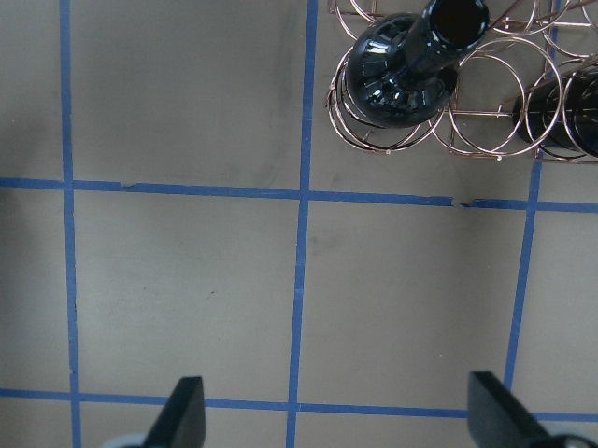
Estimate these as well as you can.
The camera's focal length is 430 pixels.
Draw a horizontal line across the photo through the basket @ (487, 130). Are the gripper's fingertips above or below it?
below

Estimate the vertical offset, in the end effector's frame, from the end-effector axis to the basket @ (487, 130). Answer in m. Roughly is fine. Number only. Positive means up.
0.13

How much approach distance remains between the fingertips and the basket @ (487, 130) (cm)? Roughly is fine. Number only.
29

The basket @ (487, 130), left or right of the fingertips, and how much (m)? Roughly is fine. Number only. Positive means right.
0.18

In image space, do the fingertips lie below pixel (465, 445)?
no

